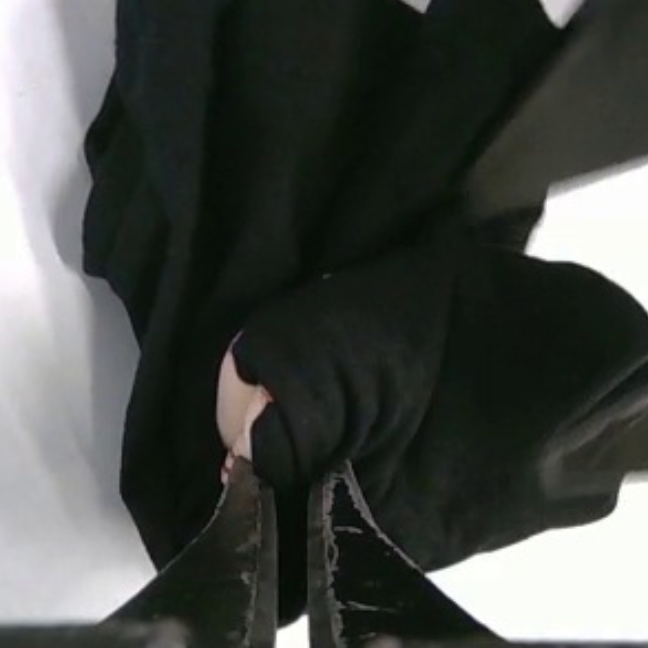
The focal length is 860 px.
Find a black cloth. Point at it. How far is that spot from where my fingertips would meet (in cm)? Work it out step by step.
Where the fingertips would meet: pixel (290, 464), depth ≈ 14.9 cm
Black cloth: pixel (286, 136), depth ≈ 14.4 cm
Ahead = object depth − fingertip depth = 14.4 − 14.9 = -0.5 cm
Right of the fingertips ≈ -0.1 cm
Down from the fingertips ≈ -5.5 cm
Straight-line distance = √(ahead² + right² + down²) = √((-0.5)² + (-0.1)² + (-5.5)²) = 5.5 cm
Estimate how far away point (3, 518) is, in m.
0.144
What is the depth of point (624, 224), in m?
0.239
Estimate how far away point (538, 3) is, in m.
0.163
